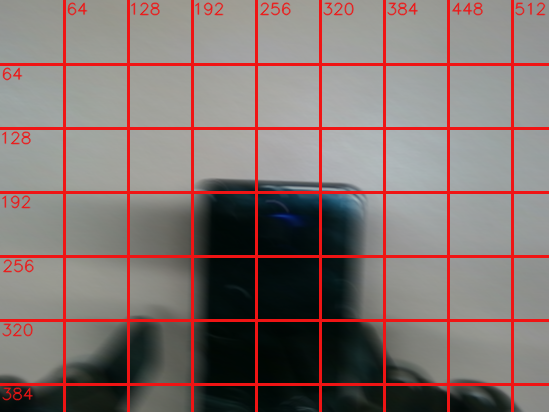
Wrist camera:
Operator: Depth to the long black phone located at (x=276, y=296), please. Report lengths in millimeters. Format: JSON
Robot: {"result_mm": 141}
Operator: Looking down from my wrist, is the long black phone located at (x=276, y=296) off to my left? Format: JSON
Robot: {"result": false}
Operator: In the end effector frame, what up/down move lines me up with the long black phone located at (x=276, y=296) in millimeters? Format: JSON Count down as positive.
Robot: {"down_mm": -24}
